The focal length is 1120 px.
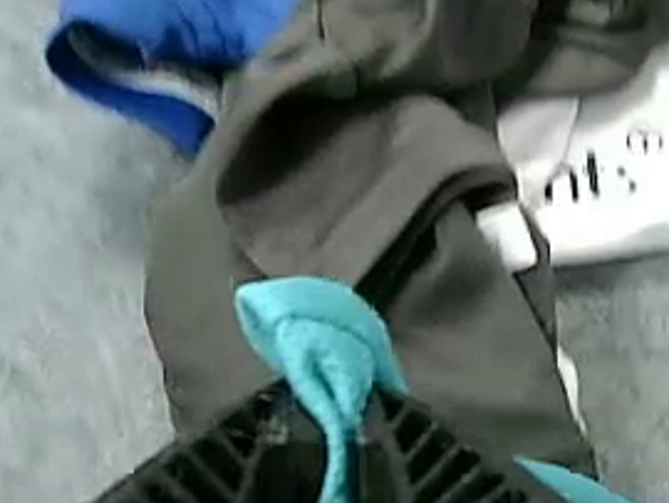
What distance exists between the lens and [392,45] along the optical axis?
306 mm

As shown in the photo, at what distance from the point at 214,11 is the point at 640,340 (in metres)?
0.166

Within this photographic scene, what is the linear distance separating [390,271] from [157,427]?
0.317ft

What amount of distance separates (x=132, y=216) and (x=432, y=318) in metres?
0.140

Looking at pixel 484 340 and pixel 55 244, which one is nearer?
pixel 484 340

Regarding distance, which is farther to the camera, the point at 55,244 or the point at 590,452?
the point at 55,244

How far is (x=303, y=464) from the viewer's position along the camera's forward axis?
126 millimetres

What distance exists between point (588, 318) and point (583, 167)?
2.02 inches

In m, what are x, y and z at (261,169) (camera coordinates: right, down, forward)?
(-0.020, -0.022, 0.308)

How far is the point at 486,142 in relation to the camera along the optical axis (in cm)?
29.5

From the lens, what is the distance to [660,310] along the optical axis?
13.19 inches

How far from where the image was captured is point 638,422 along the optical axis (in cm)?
31.8

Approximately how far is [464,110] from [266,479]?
223mm

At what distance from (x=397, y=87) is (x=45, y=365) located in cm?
14.4

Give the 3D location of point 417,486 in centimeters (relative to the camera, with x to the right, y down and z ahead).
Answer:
(0.8, 2.4, 11.4)

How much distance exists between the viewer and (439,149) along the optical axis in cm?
28.7

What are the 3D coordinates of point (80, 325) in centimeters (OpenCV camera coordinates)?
(-8.1, 2.4, 36.5)

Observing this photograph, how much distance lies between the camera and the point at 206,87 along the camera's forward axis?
356 millimetres

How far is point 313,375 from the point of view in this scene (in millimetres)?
135

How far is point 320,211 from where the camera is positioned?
29.6 cm
